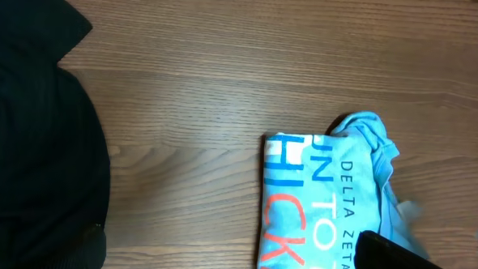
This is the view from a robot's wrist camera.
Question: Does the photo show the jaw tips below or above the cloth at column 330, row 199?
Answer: below

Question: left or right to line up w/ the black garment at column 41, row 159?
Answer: left

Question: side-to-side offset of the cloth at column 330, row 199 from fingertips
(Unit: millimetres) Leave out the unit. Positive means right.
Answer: +122

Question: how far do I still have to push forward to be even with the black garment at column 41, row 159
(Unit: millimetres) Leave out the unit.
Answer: 176

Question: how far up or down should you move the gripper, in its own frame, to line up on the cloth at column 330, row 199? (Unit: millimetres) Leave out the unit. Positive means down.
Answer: +132

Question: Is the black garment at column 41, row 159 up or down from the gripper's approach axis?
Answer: down

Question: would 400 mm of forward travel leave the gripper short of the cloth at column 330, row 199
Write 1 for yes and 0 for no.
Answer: 0

